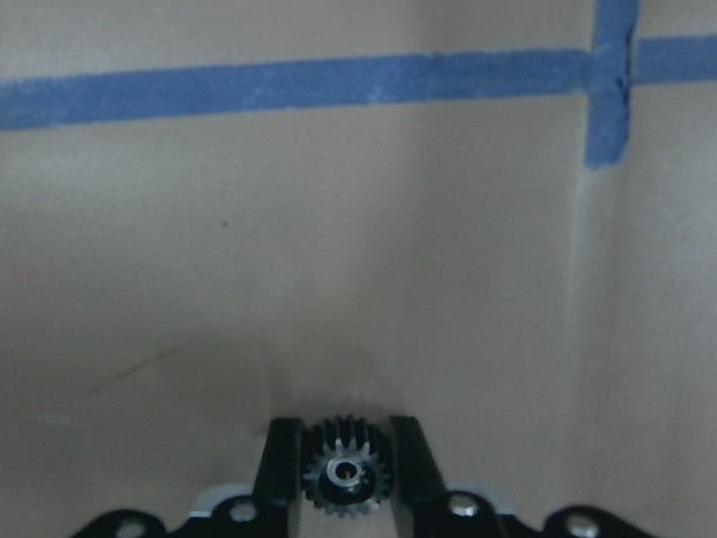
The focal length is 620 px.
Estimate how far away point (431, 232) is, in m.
0.143
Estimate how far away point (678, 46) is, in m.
0.136
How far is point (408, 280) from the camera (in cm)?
14.6
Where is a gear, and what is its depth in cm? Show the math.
Pixel: (347, 451)
Edge pixels: (305, 465), (388, 465)
Apparent size = 388 - 305 = 83 px
Actual size ~ 1.8 cm
Distance = focal length * actual size / apparent size = 620 * 1.8 / 83 = 13.4 cm
